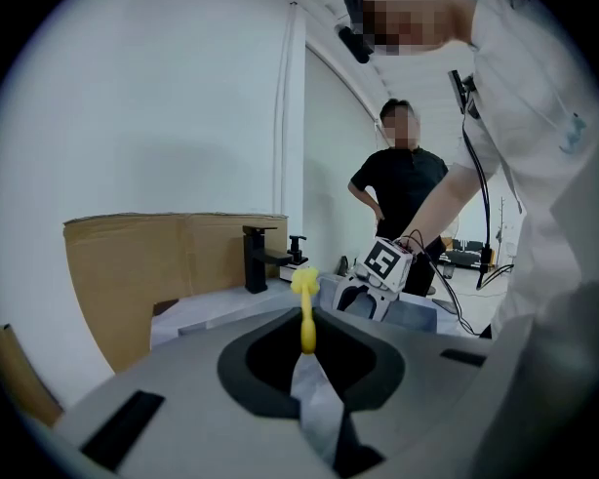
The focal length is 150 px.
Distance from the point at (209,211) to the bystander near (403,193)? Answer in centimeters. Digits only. 89.4
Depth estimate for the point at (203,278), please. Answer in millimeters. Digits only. 335
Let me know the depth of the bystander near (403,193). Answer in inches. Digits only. 27.0
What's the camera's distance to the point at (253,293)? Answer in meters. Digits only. 0.356
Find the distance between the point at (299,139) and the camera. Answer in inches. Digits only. 20.8
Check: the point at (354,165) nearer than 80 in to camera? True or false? True.
